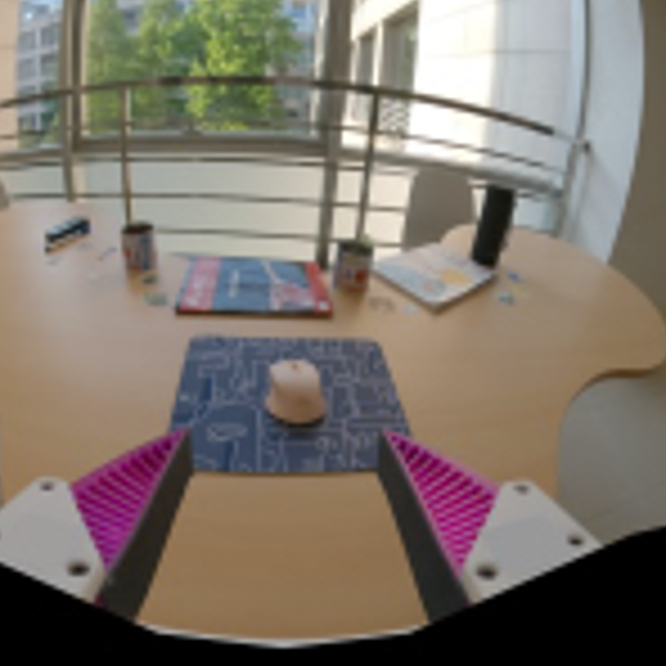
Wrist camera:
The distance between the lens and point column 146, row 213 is 201 centimetres.
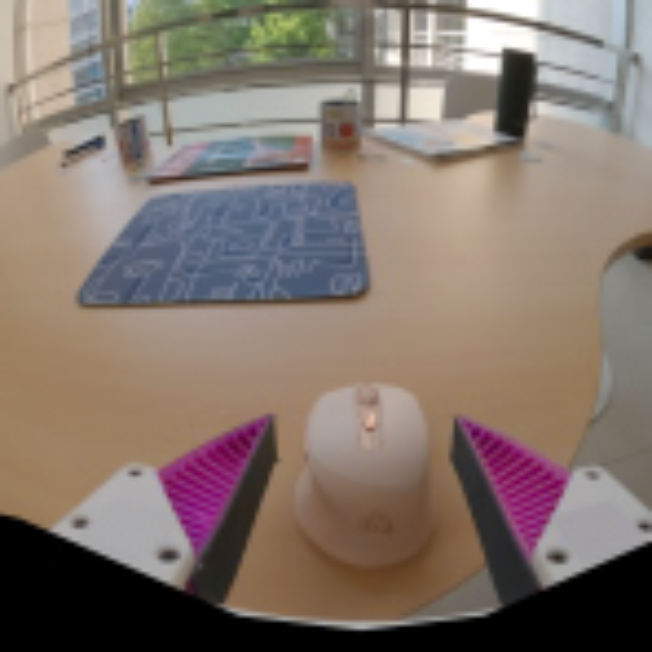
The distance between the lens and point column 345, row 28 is 153 centimetres.
